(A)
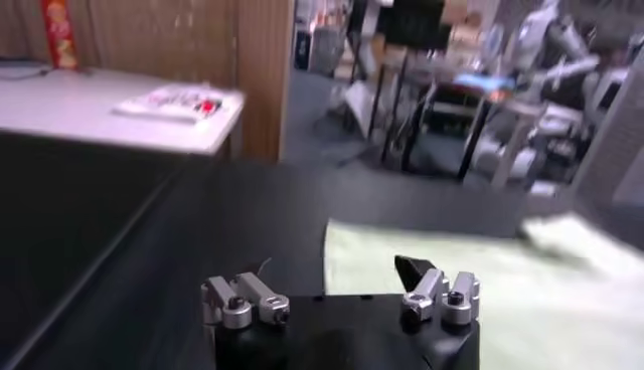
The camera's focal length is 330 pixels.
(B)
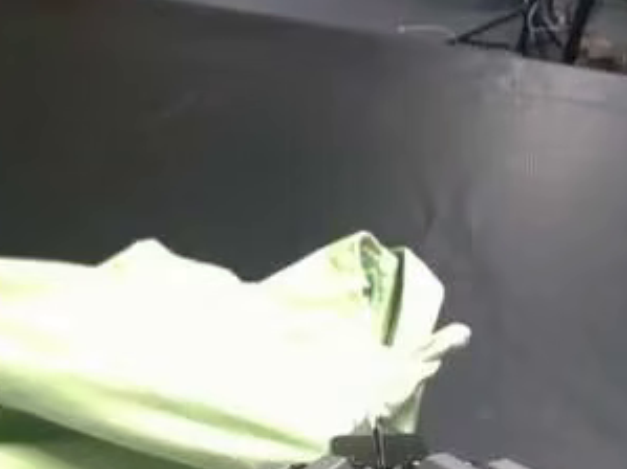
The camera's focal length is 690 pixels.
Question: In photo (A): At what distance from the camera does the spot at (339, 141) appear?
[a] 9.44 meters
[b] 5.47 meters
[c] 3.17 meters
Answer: c

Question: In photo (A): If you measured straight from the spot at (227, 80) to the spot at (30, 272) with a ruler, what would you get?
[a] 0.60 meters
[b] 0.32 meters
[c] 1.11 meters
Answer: c

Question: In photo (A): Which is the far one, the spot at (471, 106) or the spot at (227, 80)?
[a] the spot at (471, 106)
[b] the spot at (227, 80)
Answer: a

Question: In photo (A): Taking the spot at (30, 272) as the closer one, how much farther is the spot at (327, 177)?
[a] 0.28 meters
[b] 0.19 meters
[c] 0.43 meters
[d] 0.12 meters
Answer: a

